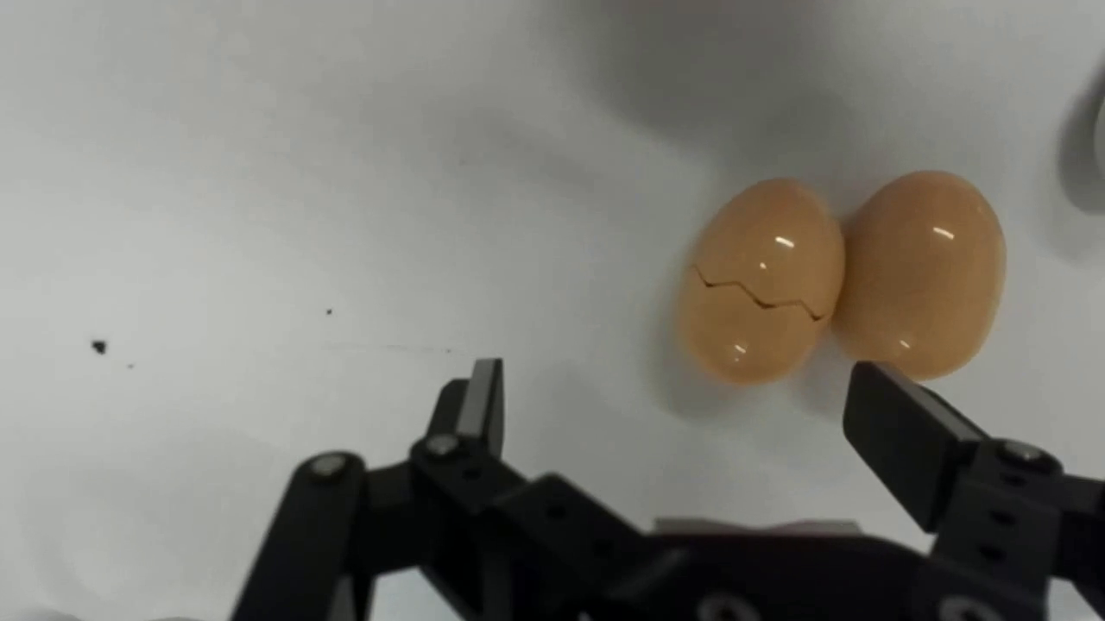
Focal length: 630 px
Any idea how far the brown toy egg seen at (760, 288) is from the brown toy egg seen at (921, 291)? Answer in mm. 42
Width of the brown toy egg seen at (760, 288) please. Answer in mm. 41
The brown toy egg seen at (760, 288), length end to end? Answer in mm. 59
